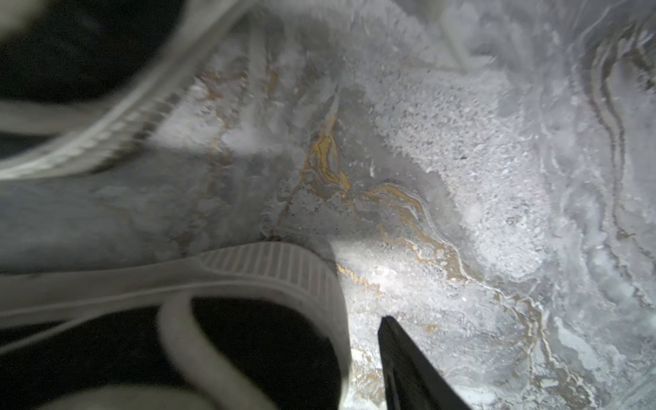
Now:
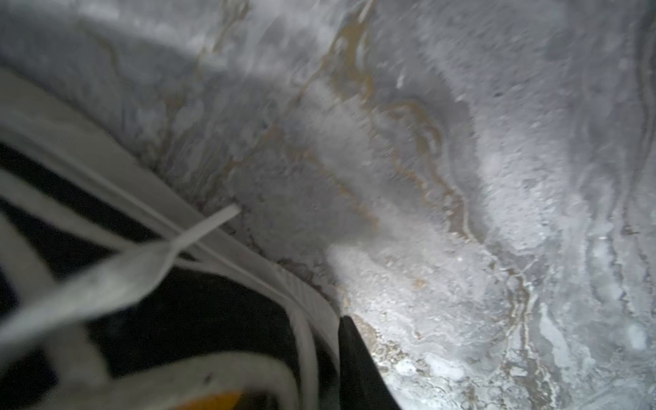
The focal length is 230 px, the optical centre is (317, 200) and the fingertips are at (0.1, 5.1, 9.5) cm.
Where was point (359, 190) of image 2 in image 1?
[357, 265]
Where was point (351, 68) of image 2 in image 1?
[326, 173]
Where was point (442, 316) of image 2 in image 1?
[460, 351]
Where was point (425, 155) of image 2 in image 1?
[409, 222]
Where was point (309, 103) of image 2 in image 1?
[297, 209]
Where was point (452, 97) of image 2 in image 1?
[422, 170]
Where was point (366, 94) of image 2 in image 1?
[344, 189]
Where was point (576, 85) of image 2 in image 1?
[535, 129]
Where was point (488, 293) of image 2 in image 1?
[499, 321]
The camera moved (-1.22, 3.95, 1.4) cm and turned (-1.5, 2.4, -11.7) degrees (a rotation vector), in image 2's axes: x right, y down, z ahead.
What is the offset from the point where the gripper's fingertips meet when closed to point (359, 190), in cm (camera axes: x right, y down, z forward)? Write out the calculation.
Same point in image 1: (357, 265)
Lens distortion: small
Corrected for the turn = (357, 265) rotated by (1.5, -2.4, 11.7) degrees = (334, 264)
Parallax in y = 264 - 190 = 74 px
Pixels from centre = 264 - 200 = 64 px
Depth = (focal length * move down - pixels from centre * move ahead) / parallax = (230 * 3.95 - 64 * 1.4) / 74 = (908.5 - 89.6) / 74 = 818.9 / 74 = 11.1 cm
Right of the camera = (x - centre x) * depth / focal length = (359 - 317) * 11.1 / 230 = 2.0 cm
Down from the camera = (y - centre y) * depth / focal length = (190 - 200) * 11.1 / 230 = -0.5 cm
From the fingertips = (right, down, depth) - fingertips = (2.0, -0.5, 11.1) - (0.1, 5.1, 9.5) = (1.9, -5.6, 1.6) cm
Would closing now pinch that exact spot? no
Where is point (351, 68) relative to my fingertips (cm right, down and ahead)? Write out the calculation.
Same point in image 1: (326, 173)
Lens distortion: small
Corrected for the turn = (326, 173) rotated by (1.5, -2.4, 11.7) degrees = (322, 168)
Parallax in y = 168 - 68 = 100 px
Pixels from centre = 168 - 200 = -32 px
Depth = (focal length * move down - pixels from centre * move ahead) / parallax = (230 * 3.95 - (-32) * 1.4) / 100 = (908.5 - (-44.8)) / 100 = 953.3 / 100 = 9.5 cm
Right of the camera ~ 1.4 cm
Down from the camera ~ -5.1 cm
From the fingertips = (right, down, depth) - fingertips = (1.4, -5.1, 9.5) - (0.1, 5.1, 9.5) = (1.3, -10.2, 0.0) cm
Would closing now pinch that exact spot? no
